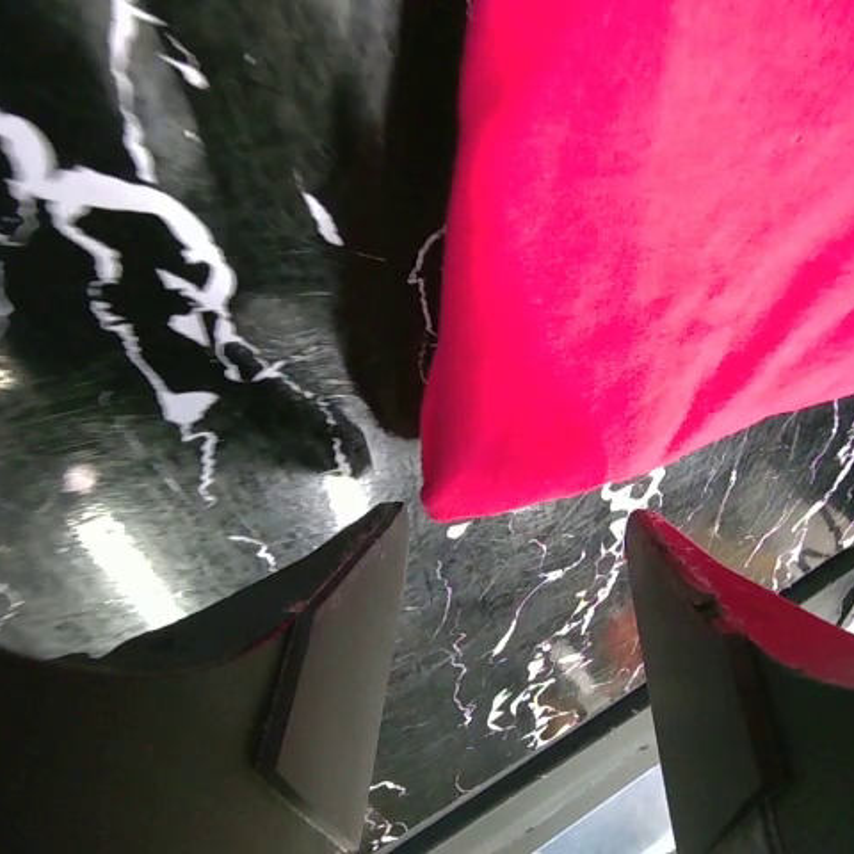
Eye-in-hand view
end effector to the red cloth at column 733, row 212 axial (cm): 4.1
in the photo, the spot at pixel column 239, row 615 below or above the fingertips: below
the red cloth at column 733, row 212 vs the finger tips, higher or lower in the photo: higher
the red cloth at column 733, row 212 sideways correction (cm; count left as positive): -4.3
